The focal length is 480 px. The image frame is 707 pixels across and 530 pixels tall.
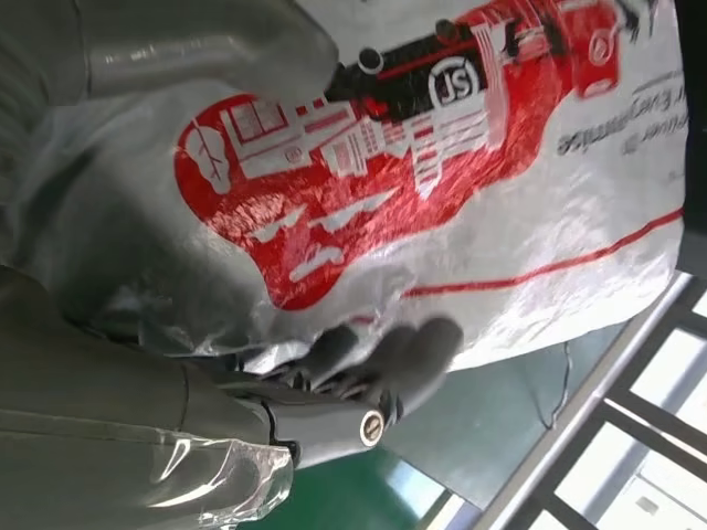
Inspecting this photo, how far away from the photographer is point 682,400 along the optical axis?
7.884 feet

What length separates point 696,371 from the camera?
2.417 meters

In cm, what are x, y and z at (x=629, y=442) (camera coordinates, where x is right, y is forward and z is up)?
(138.3, 240.1, -89.2)

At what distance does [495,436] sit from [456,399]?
0.105 m

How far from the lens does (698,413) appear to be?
93.66 inches

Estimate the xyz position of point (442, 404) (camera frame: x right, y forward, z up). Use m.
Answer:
(0.079, 0.426, -0.125)

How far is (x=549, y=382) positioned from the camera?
540 millimetres

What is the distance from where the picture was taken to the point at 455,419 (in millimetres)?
446

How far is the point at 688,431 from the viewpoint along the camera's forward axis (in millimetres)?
2345

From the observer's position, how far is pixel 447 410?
17.07 inches

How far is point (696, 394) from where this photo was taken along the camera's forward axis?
7.886 ft

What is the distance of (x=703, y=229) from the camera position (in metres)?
0.206

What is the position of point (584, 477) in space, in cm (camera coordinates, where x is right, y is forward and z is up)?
(112.5, 231.7, -103.6)
